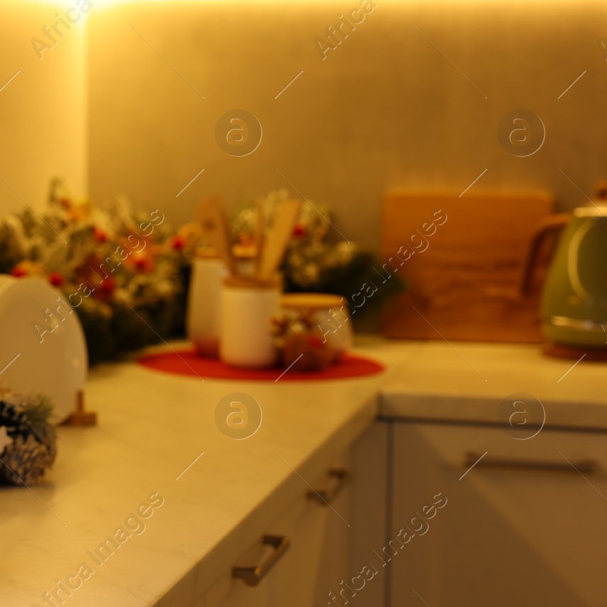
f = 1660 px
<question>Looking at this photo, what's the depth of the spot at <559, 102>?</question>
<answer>2.40 metres</answer>
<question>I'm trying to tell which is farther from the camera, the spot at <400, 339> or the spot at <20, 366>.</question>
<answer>the spot at <400, 339></answer>
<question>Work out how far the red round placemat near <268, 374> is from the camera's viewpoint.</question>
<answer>2.20 metres</answer>
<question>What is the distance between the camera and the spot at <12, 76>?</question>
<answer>2.34 metres</answer>
